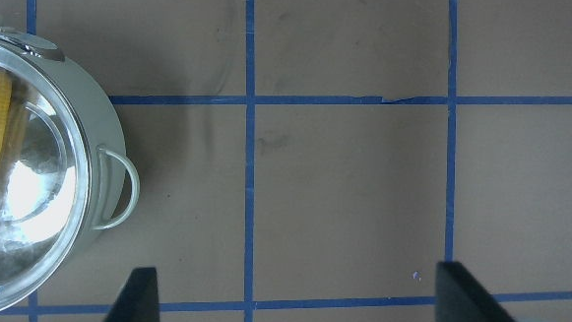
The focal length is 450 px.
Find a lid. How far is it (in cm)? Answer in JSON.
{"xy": [15, 163], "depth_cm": 45.8}
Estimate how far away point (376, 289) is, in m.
0.538
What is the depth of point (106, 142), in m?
0.424
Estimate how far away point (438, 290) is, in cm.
14.4
